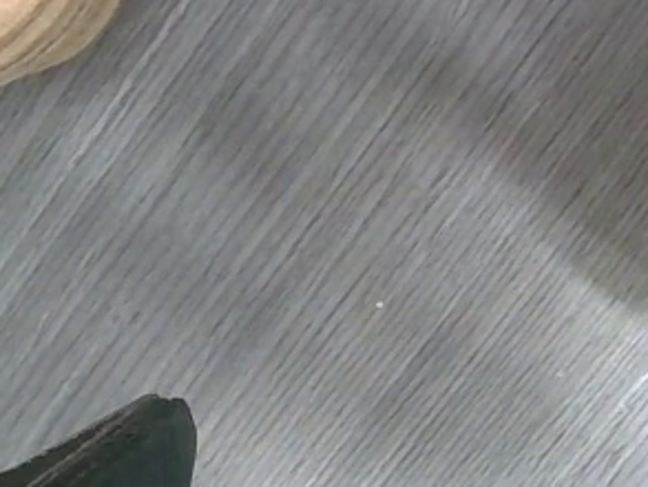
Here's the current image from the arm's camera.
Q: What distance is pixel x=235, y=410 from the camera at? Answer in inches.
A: 8.8
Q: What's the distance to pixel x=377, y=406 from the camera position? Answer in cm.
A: 21.9
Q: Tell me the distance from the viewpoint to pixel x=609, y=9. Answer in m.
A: 0.206
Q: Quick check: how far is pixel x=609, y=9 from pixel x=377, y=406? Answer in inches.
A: 4.5
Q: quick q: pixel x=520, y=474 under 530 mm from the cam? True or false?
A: true
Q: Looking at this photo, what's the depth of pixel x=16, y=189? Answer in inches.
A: 8.9
